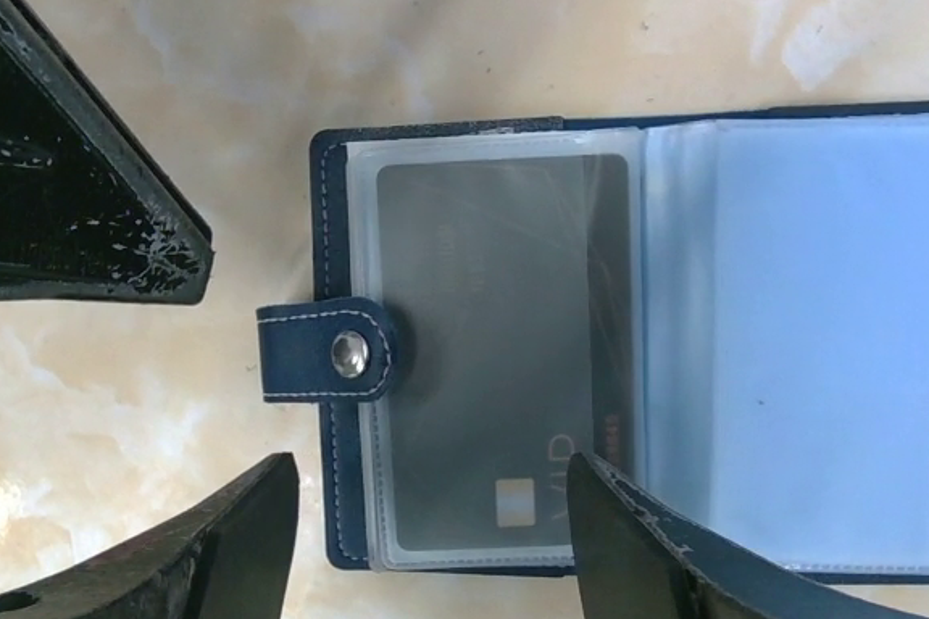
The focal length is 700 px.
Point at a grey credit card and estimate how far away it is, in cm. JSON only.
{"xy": [504, 231], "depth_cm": 15.7}
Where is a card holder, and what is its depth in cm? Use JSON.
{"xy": [789, 352], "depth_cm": 15.0}
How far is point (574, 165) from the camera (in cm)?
15.5
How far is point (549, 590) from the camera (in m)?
0.168
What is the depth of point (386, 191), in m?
0.161
